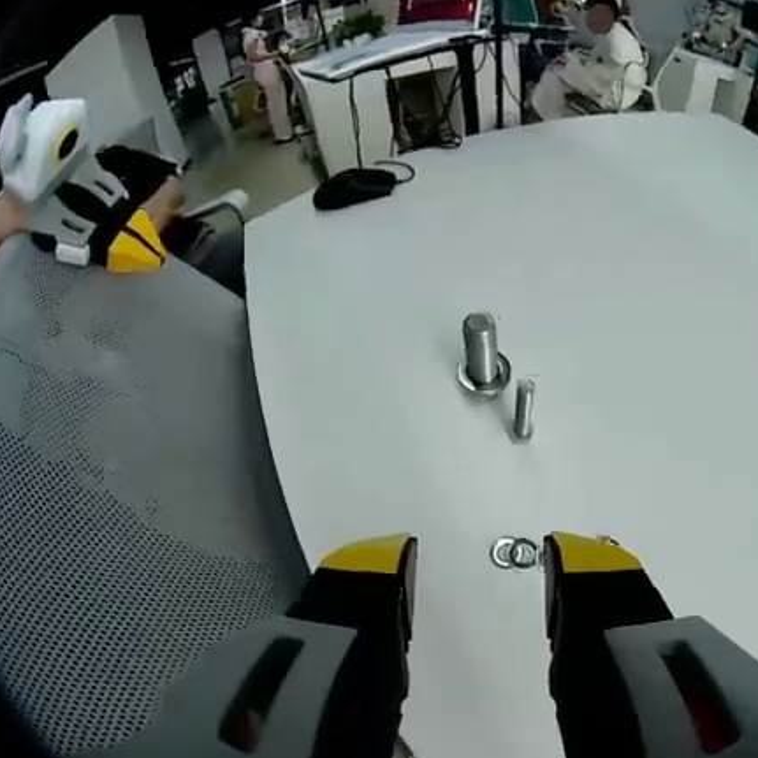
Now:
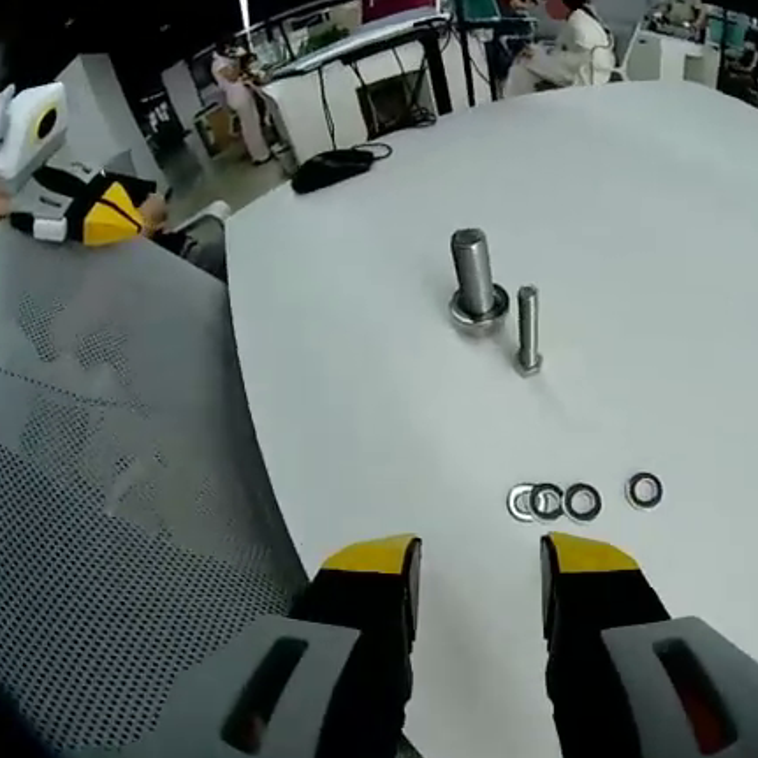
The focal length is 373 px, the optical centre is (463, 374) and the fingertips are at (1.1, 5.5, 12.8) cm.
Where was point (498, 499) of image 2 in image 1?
[484, 548]
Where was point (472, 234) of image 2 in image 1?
[483, 320]
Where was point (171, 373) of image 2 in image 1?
[193, 397]
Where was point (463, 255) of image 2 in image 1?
[473, 338]
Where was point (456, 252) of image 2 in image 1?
[467, 334]
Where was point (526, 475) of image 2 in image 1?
[509, 531]
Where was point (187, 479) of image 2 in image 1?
[200, 486]
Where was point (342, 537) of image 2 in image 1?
[340, 537]
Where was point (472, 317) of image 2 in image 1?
[475, 384]
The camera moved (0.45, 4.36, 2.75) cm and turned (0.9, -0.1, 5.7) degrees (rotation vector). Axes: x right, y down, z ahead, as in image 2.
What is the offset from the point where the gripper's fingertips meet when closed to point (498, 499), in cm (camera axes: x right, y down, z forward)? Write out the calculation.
In image 1: (484, 548)
Lens distortion: too large to triangulate
Depth by eye ≈ 17.7 cm
Right of the camera ≈ 1.7 cm
Down from the camera ≈ 6.2 cm
From the fingertips = (right, down, depth) − fingertips = (1.7, 6.2, 17.7) − (1.1, 5.5, 12.8) = (0.6, 0.7, 4.9) cm
If I closed now, would that point be between the fingertips? no
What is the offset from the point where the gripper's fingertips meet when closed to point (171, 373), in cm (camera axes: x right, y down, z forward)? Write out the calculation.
In image 1: (193, 397)
Lens distortion: too large to triangulate
Depth by eye ≈ 22.4 cm
Right of the camera ≈ -22.7 cm
Down from the camera ≈ 0.0 cm
From the fingertips = (right, down, depth) − fingertips = (-22.7, 0.0, 22.4) − (1.1, 5.5, 12.8) = (-23.8, -5.5, 9.6) cm
If I closed now, would that point be between the fingertips? no
